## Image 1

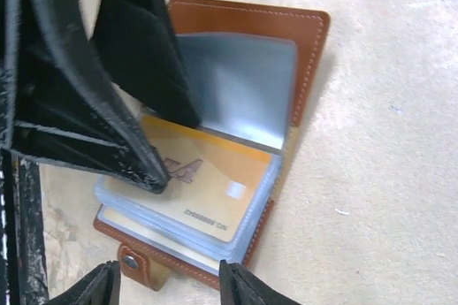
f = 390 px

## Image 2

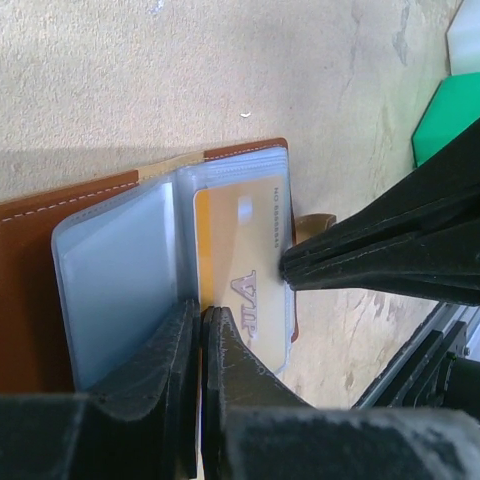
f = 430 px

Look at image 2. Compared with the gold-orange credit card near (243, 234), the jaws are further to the left in the image.
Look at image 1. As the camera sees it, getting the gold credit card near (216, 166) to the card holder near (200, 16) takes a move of 0.8 cm to the left, 8.9 cm up and 1.3 cm forward.
